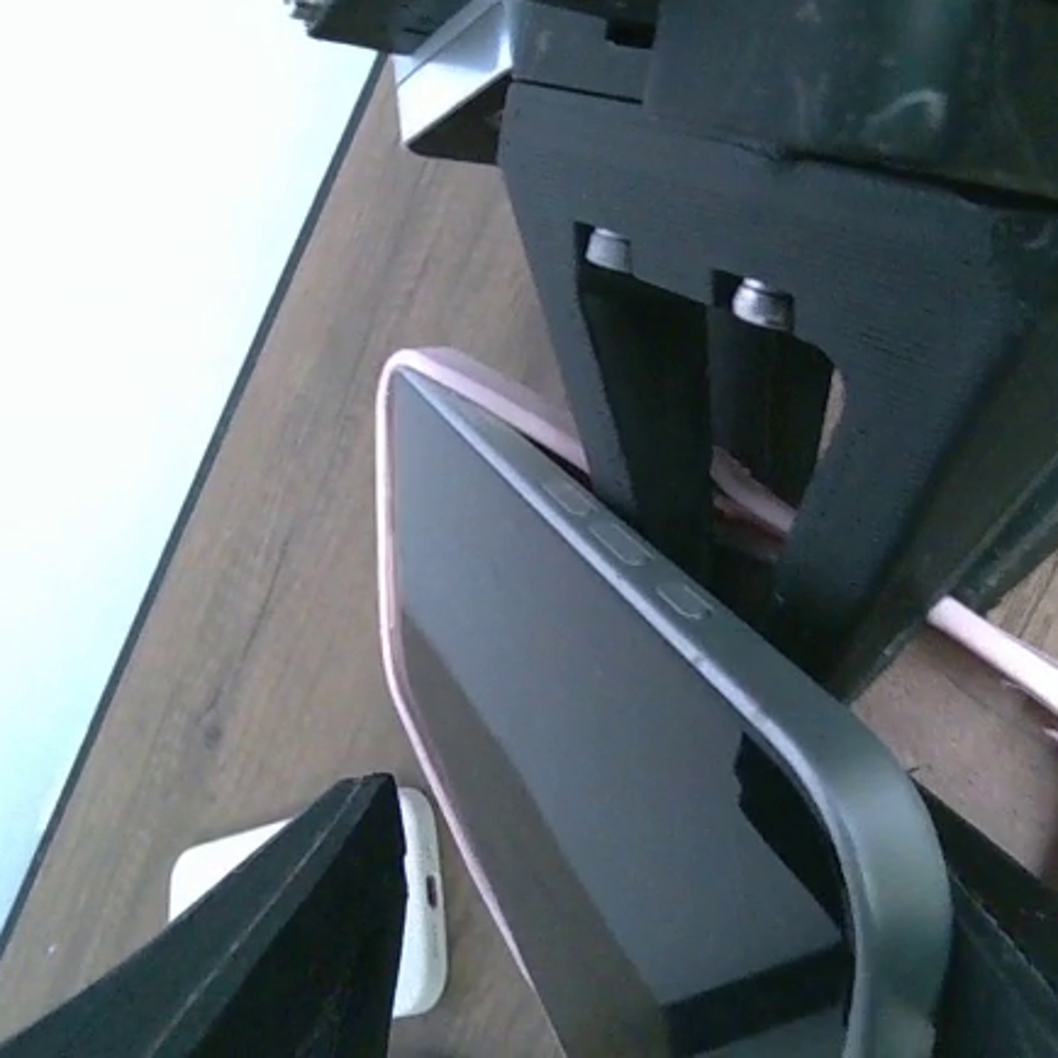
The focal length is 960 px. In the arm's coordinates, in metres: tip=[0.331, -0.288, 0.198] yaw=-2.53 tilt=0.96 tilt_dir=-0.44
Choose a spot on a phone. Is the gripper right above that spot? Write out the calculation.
Phone: pixel (700, 852)
Going straight down, the gripper lands at: (630, 829)
Error right in the image ≈ 0.013 m
Error up in the image ≈ -0.002 m
Image right, in the arm's axes = (cos(yaw), sin(yaw)) = (cos(-2.53), sin(-2.53)) = (-0.819, -0.574)
Image up, in the arm's axes = (-sin(yaw), cos(yaw)) = (0.574, -0.819)
Move = error right × image right + error up × image up = 0.013 × (-0.819, -0.574) + (-0.002) × (0.574, -0.819) = (-0.012, -0.006) m
Goal = tip + move = (0.331, -0.288) + (-0.012, -0.006) = (0.319, -0.294) m
Distance to move = √((-0.012)² + (-0.006)²) = 0.013 m
Lined up (within 0.02 m)? 0.013 < 0.02, so yes
